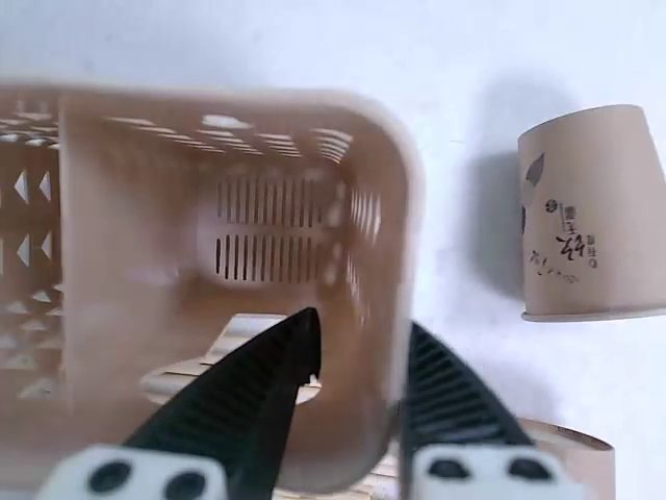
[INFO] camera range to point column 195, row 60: 26.2 cm
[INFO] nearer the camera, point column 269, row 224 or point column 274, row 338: Point column 274, row 338
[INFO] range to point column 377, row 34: 26.2 cm
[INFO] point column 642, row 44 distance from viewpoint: 26.3 cm
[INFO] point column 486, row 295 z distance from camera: 27.4 cm
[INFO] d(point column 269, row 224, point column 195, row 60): 10.0 cm
